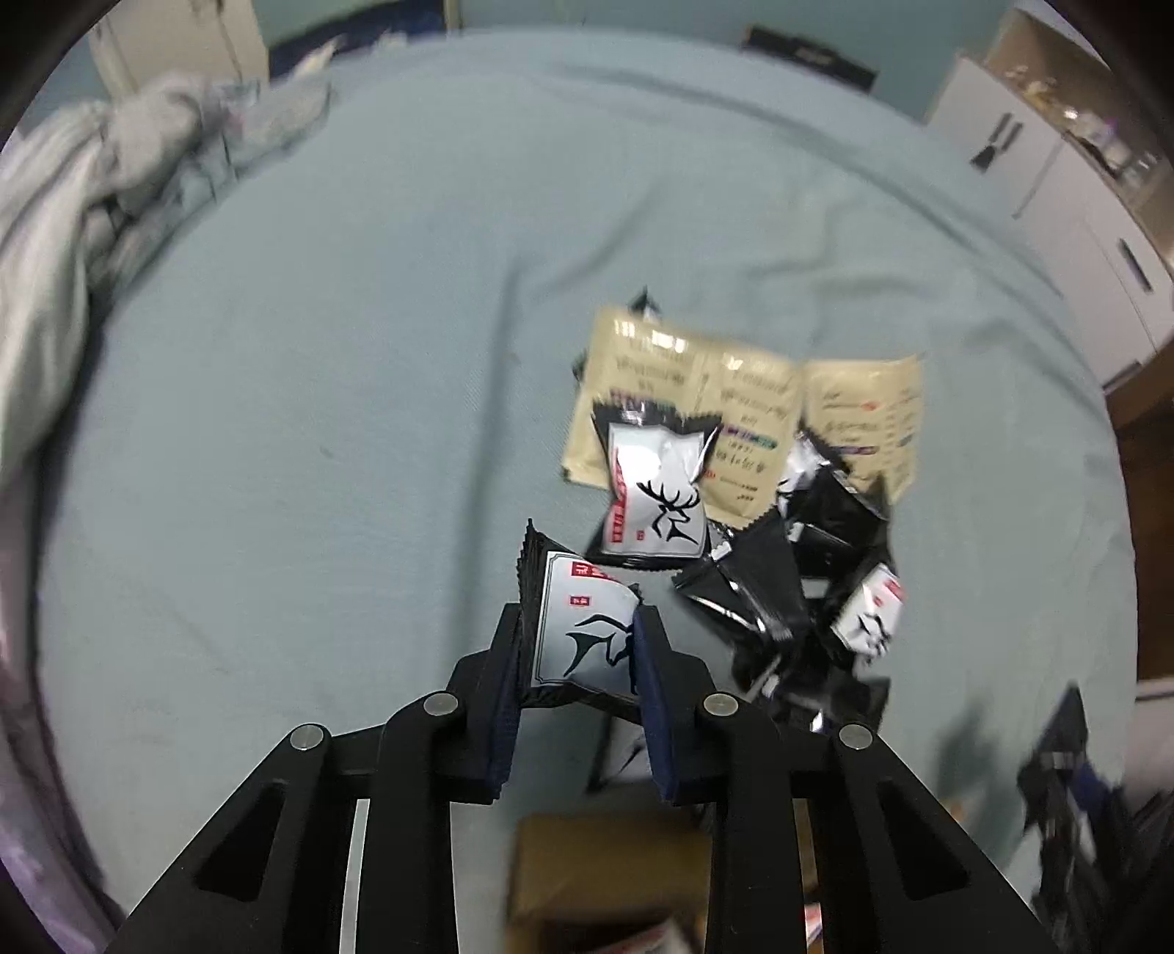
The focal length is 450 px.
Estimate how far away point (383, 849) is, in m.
0.043
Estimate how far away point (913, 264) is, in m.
0.252
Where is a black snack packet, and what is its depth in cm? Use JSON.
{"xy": [654, 448], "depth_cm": 17.5}
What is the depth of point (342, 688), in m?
0.168
